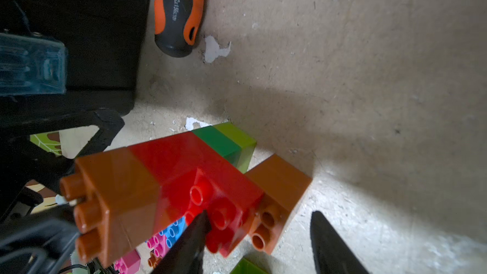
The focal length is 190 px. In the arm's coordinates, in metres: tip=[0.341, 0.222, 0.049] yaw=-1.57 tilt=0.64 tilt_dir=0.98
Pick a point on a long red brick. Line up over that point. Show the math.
Long red brick: pixel (177, 158)
Going straight down, the gripper lands at: (259, 222)
Error right in the image ≈ -0.041 m
Error up in the image ≈ 0.029 m
Image right, in the arm's axes = (cos(yaw), sin(yaw)) = (cos(-1.57), sin(-1.57)) = (0.001, -1.000)
Image up, in the arm's axes = (-sin(yaw), cos(yaw)) = (1.000, 0.001)
Move = error right × image right + error up × image up = -0.041 × (0.001, -1.000) + 0.029 × (1.000, 0.001) = (0.029, 0.041) m
Target = tip + move = (0.341, 0.222) + (0.029, 0.041) = (0.370, 0.263) m
Length of the move = √(0.029² + 0.041²) = 0.050 m
Already lined up (within 0.02 m)? 0.050 ≥ 0.02, so no
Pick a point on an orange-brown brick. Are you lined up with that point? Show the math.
Orange-brown brick: pixel (109, 204)
Going straight down, the gripper lands at: (259, 222)
Error right in the image ≈ -0.034 m
Error up in the image ≈ 0.024 m
Image right, in the arm's axes = (cos(yaw), sin(yaw)) = (cos(-1.57), sin(-1.57)) = (0.001, -1.000)
Image up, in the arm's axes = (-sin(yaw), cos(yaw)) = (1.000, 0.001)
Move = error right × image right + error up × image up = -0.034 × (0.001, -1.000) + 0.024 × (1.000, 0.001) = (0.024, 0.034) m
Target = tip + move = (0.341, 0.222) + (0.024, 0.034) = (0.365, 0.256) m
Length of the move = √(0.024² + 0.034²) = 0.042 m
Lined up (within 0.02 m)? 0.042 ≥ 0.02, so no
